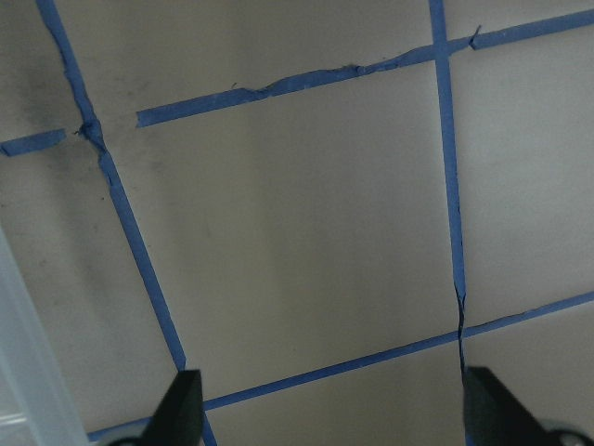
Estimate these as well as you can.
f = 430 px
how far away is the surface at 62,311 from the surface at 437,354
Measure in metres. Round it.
0.31 meters
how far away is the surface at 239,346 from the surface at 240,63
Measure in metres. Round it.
0.22 meters
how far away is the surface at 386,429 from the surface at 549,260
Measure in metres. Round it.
0.22 meters
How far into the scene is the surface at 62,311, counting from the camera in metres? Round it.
0.32 meters
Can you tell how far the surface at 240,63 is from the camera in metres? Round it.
0.28 meters
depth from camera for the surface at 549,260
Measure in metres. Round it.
0.37 meters
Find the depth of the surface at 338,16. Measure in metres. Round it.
0.28 meters
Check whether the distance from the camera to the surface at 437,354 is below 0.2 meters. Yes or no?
no
